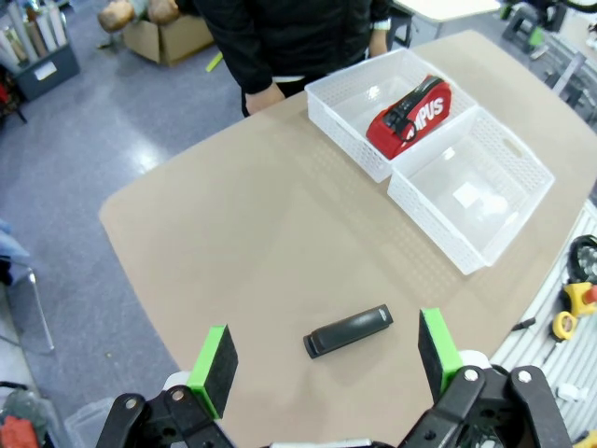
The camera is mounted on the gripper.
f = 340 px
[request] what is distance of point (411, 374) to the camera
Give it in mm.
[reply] 431 millimetres
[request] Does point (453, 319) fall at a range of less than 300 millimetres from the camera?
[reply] No
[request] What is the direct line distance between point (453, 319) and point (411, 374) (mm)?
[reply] 109 millimetres
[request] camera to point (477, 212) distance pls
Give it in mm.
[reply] 556 millimetres
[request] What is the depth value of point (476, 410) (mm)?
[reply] 89 millimetres
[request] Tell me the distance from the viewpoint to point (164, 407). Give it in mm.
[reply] 98 millimetres
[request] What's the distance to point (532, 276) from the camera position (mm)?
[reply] 506 millimetres
